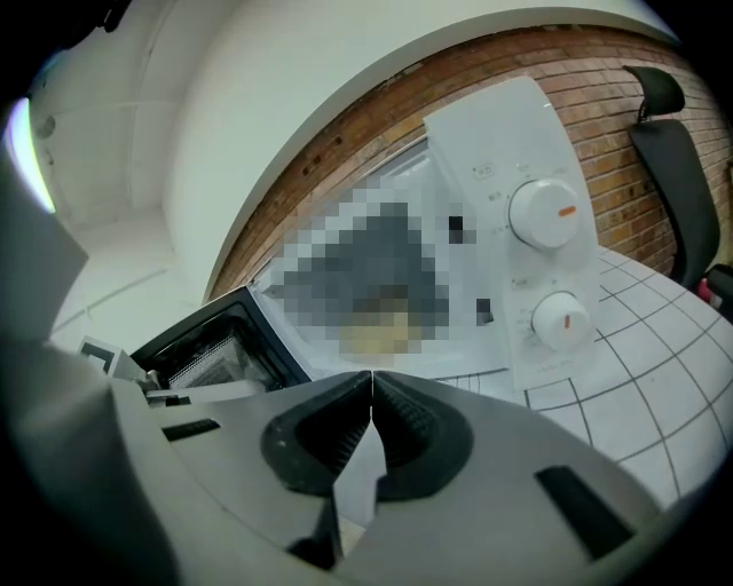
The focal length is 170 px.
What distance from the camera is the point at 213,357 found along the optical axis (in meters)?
0.216

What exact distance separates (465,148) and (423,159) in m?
0.043

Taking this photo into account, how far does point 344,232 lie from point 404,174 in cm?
7.8

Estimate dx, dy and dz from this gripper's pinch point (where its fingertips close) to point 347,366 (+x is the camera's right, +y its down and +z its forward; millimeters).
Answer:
(-29, 78, 171)

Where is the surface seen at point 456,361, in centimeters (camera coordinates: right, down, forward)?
(10.1, 8.3, 17.9)

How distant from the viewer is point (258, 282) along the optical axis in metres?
0.272

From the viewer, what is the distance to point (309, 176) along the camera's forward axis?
0.632m

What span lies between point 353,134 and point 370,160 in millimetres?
127

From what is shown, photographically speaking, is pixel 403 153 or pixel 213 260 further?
pixel 213 260

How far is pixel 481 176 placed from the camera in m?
0.079

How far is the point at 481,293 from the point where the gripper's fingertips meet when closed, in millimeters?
121

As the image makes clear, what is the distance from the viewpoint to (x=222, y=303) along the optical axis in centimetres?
23.6

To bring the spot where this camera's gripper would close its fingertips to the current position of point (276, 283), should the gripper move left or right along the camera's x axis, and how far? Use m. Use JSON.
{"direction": "left", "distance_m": 0.137}

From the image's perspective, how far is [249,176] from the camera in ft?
1.915

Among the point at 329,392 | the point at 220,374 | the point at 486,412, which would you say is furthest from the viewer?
the point at 220,374

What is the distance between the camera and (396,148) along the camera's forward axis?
47.0cm

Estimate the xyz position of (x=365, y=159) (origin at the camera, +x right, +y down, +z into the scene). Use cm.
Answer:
(-1.1, -45.4, 52.3)

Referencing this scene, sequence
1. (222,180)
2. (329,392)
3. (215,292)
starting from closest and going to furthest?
(329,392), (222,180), (215,292)

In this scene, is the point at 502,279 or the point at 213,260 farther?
the point at 213,260

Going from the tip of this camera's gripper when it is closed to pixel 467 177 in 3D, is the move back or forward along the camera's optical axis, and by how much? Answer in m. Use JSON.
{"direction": "back", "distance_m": 0.023}

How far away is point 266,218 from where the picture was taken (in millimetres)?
822

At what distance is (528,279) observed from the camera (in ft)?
0.296

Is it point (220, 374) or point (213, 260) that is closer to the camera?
point (220, 374)

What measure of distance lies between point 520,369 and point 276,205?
1.006 meters

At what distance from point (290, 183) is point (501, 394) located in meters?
0.945

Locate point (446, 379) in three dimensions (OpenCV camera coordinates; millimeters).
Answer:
(104, 122, 207)

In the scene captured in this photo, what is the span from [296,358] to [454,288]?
0.302 m
